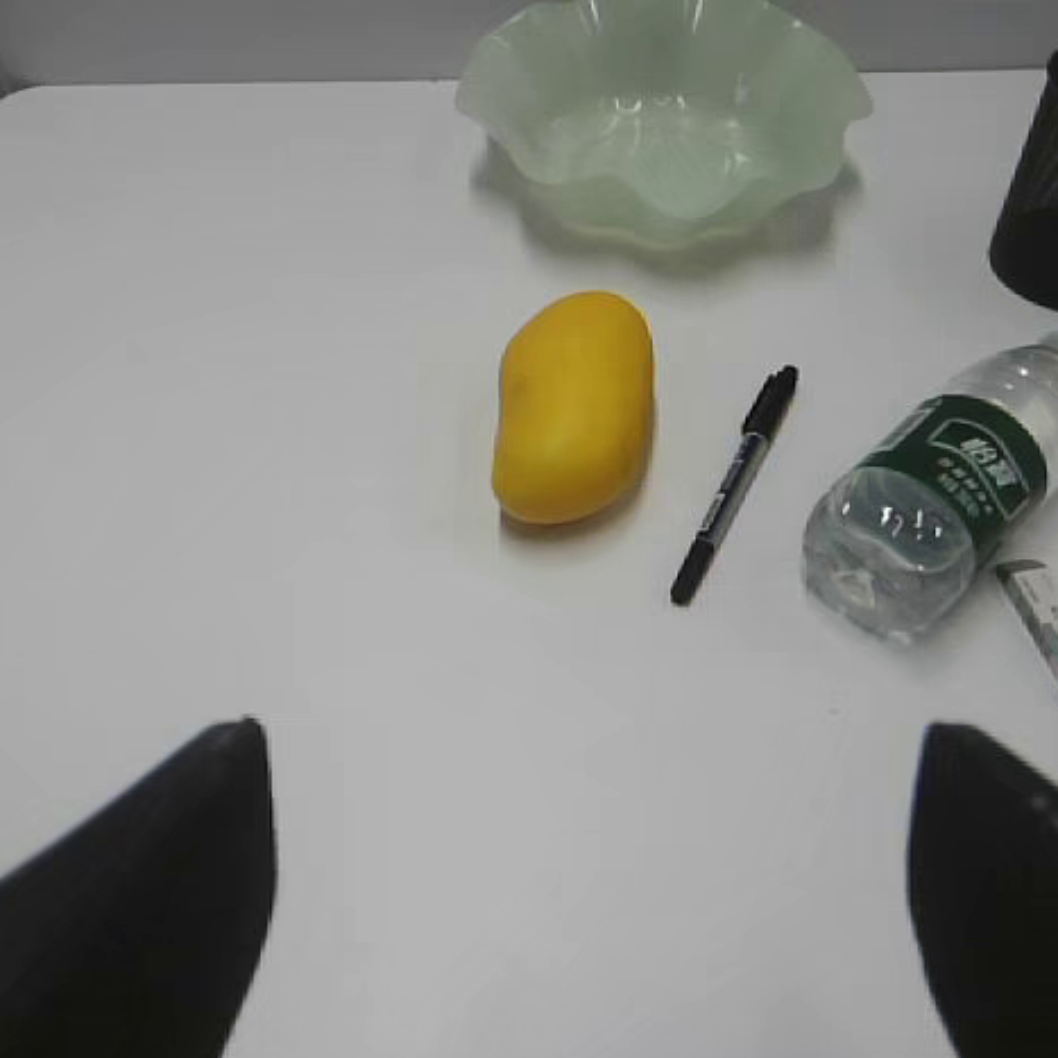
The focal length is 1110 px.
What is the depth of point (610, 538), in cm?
44.7
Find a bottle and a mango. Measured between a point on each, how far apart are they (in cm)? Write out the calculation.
Bottle: pixel (902, 533), depth ~ 39.1 cm
Mango: pixel (574, 424), depth ~ 42.4 cm
Difference across the image ~ 12.1 cm
Depth difference = 42.4 - 39.1 = 3.3 cm
Distance = sqrt(difference across the image**2 + depth difference**2) = sqrt(12.1**2 + 3.3**2) = 12.5 cm
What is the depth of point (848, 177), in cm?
61.9
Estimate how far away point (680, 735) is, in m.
0.389
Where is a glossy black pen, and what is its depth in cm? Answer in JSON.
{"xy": [766, 413], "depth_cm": 48.1}
